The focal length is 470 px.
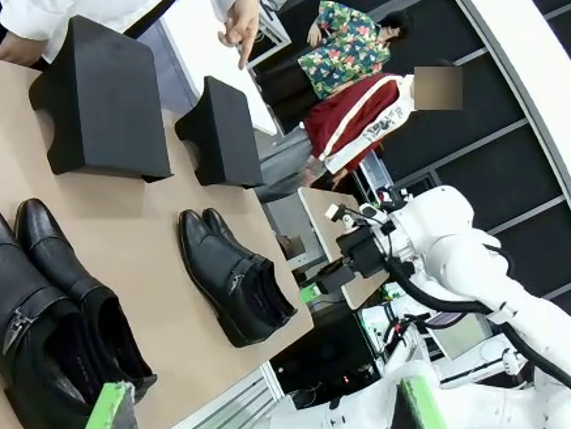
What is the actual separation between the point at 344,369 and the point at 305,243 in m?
0.66

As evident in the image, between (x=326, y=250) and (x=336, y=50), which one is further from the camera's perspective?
(x=336, y=50)

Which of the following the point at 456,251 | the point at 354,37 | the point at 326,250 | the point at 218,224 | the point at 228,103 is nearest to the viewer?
the point at 456,251

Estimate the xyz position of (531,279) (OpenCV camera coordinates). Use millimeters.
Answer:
(2599, 630, 4517)

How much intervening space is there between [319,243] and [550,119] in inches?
134.05

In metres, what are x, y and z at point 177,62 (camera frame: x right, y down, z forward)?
(-0.305, -0.439, 1.288)

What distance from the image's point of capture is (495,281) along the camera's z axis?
0.78 meters

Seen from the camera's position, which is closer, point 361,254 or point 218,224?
point 361,254

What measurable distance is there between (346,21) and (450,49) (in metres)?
1.96

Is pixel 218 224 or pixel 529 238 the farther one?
pixel 529 238

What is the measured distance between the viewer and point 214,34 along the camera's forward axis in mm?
1673

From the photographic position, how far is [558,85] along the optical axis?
406.8 cm

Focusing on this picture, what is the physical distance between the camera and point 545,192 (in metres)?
4.38

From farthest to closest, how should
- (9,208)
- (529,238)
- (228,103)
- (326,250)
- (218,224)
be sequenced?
(529,238)
(326,250)
(228,103)
(218,224)
(9,208)

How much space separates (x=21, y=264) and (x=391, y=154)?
15.501 ft

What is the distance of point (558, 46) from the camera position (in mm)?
4001

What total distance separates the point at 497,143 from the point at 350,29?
2.29 metres

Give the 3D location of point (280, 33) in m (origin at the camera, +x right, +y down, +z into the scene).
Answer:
(-0.038, -1.651, 4.113)

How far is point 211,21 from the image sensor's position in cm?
173.0

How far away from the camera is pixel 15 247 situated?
44.7 centimetres

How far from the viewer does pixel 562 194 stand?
431.3 centimetres

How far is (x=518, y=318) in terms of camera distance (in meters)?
0.77

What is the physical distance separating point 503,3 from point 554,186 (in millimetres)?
1920
